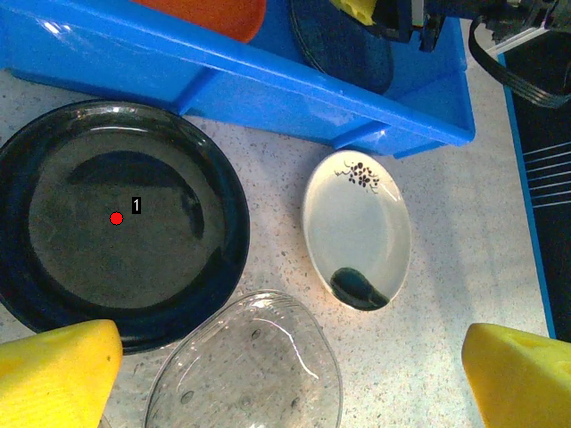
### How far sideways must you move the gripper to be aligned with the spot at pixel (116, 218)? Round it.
Left by 11 cm.

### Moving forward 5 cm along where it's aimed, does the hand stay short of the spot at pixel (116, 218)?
Yes.

